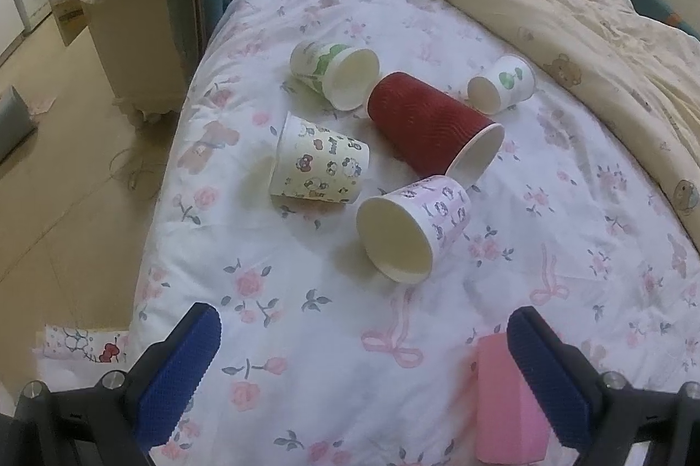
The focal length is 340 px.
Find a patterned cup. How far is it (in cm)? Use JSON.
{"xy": [408, 228], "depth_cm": 22.4}
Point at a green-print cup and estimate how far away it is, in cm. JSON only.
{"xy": [340, 72], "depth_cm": 31.6}
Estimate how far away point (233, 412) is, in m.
0.18
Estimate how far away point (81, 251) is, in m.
0.66
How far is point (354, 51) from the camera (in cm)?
31.0
